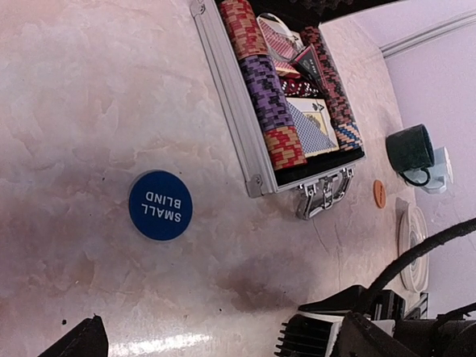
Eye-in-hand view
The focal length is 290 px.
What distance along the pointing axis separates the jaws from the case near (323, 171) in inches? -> about 7.7 inches
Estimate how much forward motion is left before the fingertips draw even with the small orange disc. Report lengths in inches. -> about 12.9 inches
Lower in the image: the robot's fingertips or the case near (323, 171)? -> the robot's fingertips
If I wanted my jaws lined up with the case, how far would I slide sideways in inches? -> right: 4.1 inches
